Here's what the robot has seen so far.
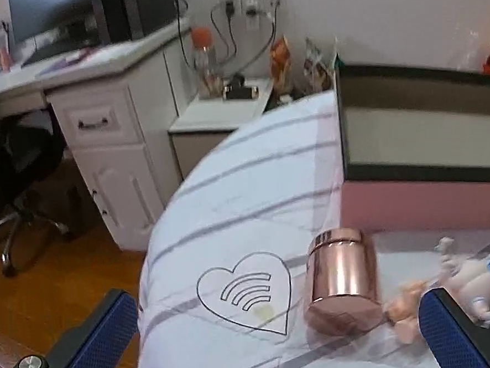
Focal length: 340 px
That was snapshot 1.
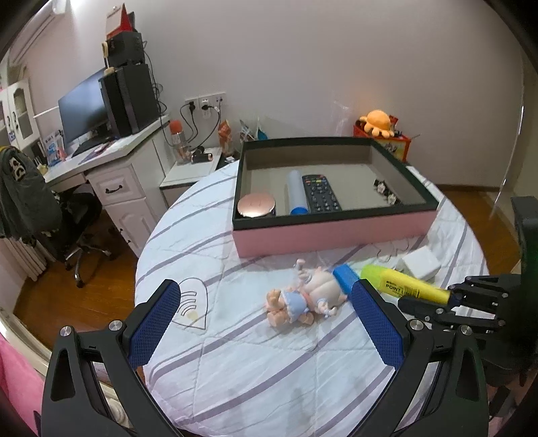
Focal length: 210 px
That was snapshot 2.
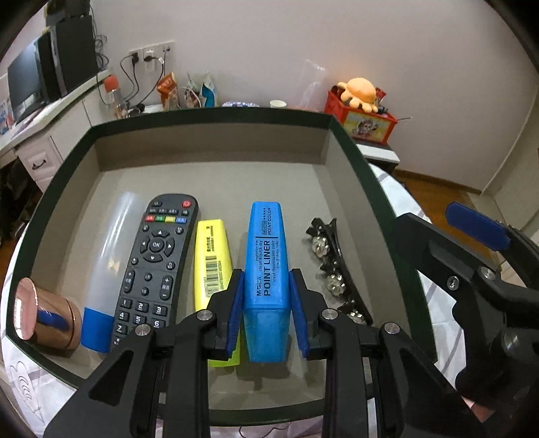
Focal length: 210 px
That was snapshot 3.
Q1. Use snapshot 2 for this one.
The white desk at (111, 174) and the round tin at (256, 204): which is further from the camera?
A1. The white desk is more distant.

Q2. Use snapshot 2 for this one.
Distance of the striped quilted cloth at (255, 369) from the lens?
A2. Close to 5.9 in.

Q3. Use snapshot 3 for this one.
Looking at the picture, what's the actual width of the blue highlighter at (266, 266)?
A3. 0.9 in wide.

